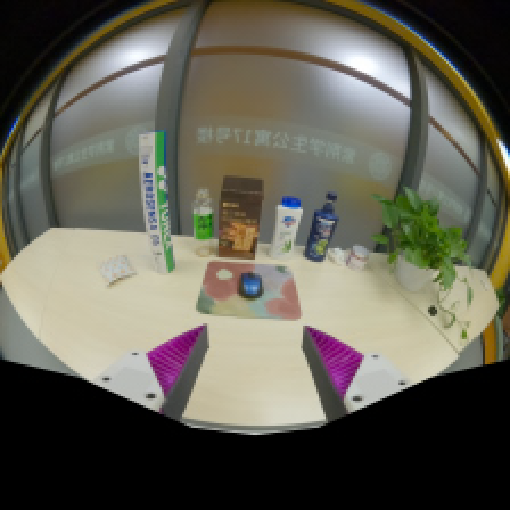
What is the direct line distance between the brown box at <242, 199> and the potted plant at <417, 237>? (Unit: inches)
Going straight from the brown box at <242, 199> to the potted plant at <417, 237> covers 22.5 in.
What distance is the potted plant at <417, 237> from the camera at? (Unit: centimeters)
Relative to the camera, the potted plant at <417, 237> sits at a depth of 48.2 cm.
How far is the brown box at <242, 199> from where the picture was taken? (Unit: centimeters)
The z-distance from the camera to the brown box at <242, 199> is 52.2 cm.
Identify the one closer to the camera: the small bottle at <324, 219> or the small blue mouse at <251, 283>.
Of the small bottle at <324, 219> and the small blue mouse at <251, 283>, the one in front from the camera's view is the small blue mouse.
